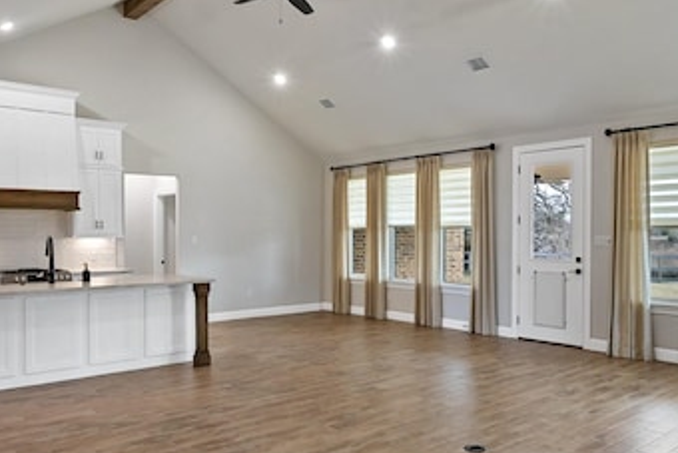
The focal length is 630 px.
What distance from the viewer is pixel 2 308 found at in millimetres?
5439

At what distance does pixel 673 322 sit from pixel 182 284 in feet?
16.5

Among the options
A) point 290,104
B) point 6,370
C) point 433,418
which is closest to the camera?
point 433,418

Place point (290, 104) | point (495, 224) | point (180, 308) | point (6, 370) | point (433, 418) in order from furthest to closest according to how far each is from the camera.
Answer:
1. point (290, 104)
2. point (495, 224)
3. point (180, 308)
4. point (6, 370)
5. point (433, 418)

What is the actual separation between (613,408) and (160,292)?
4273 mm

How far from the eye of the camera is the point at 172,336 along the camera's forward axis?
21.0 ft

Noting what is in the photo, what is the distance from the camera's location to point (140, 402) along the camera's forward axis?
5.02 meters

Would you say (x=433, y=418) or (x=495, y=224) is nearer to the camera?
(x=433, y=418)

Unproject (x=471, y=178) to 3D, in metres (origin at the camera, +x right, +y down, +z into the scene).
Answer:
(1.81, -0.65, 8.47)

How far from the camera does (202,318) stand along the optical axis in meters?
6.42

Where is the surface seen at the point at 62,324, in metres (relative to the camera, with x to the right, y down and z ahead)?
(-2.46, 0.88, 5.74)

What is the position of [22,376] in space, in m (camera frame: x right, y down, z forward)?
(-2.70, 1.28, 5.52)

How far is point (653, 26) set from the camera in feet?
18.0

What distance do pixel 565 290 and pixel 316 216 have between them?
4694 millimetres

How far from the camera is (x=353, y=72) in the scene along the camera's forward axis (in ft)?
26.7

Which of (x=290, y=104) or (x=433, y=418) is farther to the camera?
(x=290, y=104)

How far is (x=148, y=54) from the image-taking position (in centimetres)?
906

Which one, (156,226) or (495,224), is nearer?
(495,224)

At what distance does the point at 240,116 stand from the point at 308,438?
672 cm

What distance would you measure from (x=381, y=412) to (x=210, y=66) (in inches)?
260

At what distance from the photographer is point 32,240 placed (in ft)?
26.7

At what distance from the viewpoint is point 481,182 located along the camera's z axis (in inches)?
326

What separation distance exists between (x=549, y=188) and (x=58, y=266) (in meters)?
6.37
